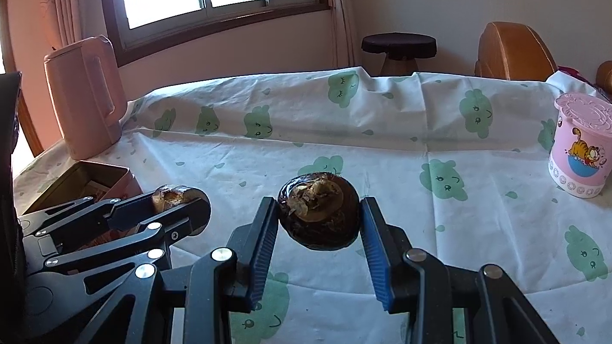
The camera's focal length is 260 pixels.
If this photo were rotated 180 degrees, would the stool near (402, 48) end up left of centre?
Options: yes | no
yes
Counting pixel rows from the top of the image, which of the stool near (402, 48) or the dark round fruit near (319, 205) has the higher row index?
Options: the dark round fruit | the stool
the dark round fruit
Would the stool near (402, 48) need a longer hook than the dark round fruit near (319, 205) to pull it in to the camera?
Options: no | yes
yes
